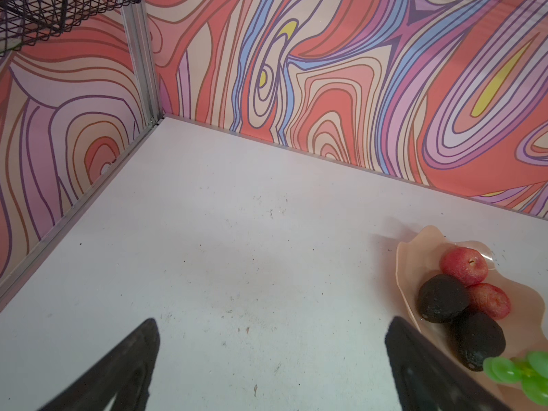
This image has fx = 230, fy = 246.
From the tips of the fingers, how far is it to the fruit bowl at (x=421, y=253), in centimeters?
Approx. 42.9cm
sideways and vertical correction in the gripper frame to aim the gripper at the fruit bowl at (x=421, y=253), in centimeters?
Right: 27.9cm; down: 17.9cm
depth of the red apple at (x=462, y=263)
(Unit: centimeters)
Approx. 38.3cm
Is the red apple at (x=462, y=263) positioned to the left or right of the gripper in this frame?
Right
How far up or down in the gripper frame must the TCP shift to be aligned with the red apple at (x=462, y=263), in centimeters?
Down: 16.9cm
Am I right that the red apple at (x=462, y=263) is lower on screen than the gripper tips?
No
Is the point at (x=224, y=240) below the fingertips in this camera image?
No
